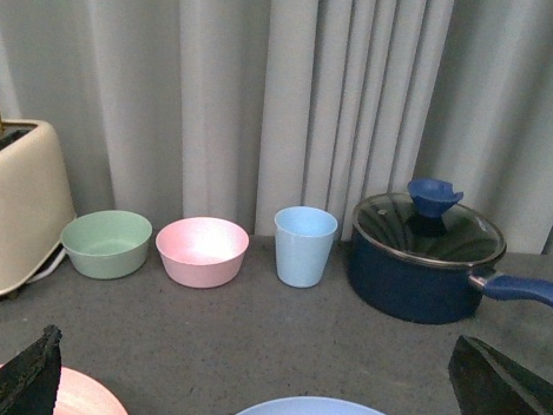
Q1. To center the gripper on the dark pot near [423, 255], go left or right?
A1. right

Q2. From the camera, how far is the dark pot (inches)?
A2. 19.1 inches

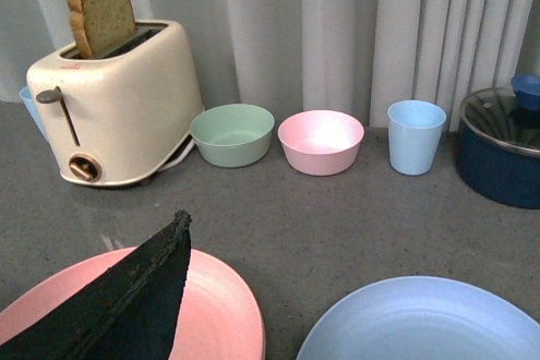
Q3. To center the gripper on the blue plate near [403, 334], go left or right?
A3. right

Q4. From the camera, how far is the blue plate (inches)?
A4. 14.6 inches

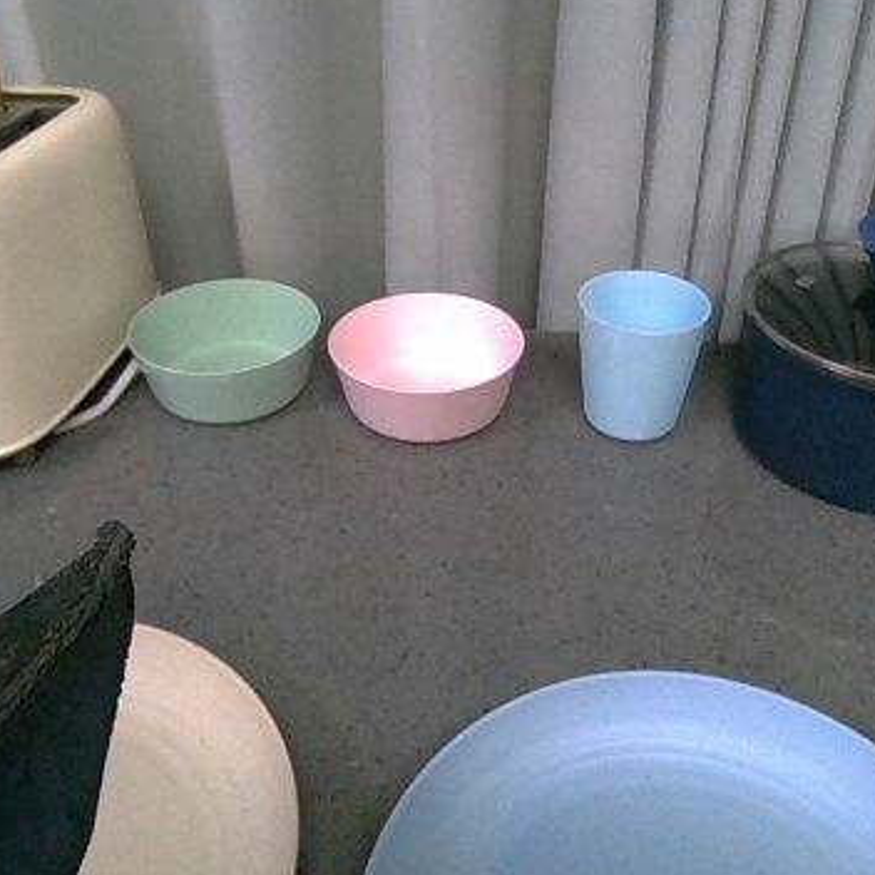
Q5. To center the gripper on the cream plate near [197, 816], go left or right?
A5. left

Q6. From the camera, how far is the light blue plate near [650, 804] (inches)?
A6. 14.7 inches

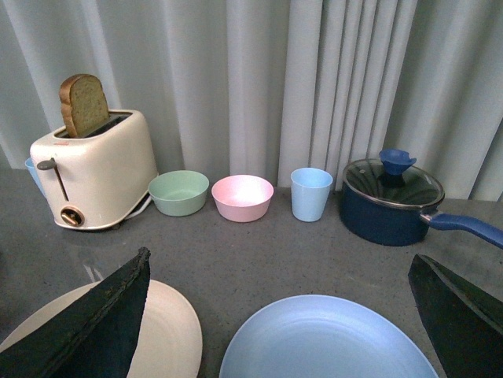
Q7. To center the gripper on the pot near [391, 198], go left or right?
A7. right

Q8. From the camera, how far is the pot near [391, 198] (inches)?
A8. 19.3 inches

